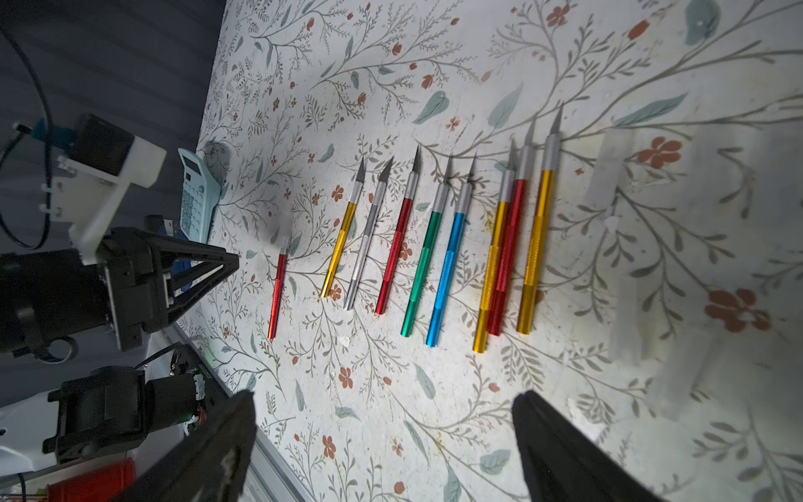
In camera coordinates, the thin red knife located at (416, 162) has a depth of 23.3cm.
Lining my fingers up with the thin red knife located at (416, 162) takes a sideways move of 2.1cm to the right.
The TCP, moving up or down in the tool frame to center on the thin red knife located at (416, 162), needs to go 4.1cm up.
